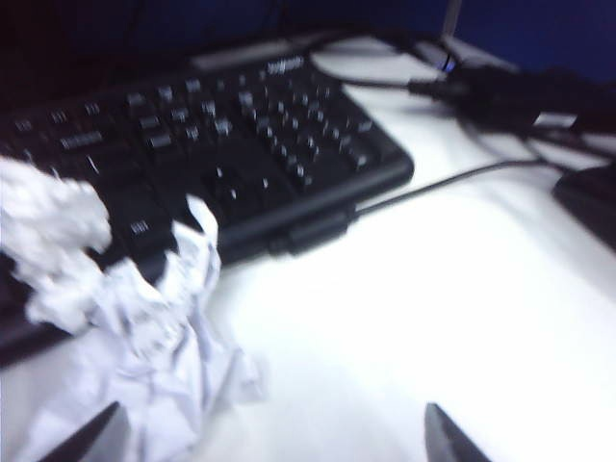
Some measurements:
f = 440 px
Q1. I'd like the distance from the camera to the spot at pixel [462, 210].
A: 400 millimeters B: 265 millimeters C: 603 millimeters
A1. B

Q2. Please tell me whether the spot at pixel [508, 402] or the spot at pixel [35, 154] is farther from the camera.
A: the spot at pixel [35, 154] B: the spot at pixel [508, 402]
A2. A

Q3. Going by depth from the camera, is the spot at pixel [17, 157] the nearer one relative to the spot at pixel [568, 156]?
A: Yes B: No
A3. A

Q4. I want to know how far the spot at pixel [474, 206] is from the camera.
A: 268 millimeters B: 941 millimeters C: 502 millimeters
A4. A

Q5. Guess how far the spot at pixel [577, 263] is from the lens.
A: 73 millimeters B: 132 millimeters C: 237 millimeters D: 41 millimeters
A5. C

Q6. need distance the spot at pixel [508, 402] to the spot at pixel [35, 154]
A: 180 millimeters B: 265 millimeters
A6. B

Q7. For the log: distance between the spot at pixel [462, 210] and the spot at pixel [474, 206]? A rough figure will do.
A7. 9 millimeters

